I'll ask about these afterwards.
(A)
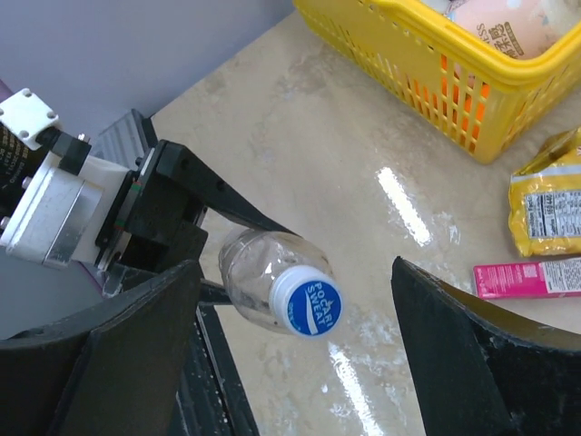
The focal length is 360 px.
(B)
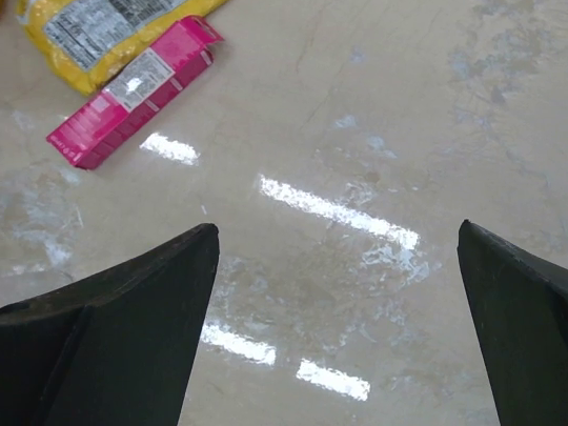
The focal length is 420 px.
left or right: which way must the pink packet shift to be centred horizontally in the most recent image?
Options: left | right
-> right
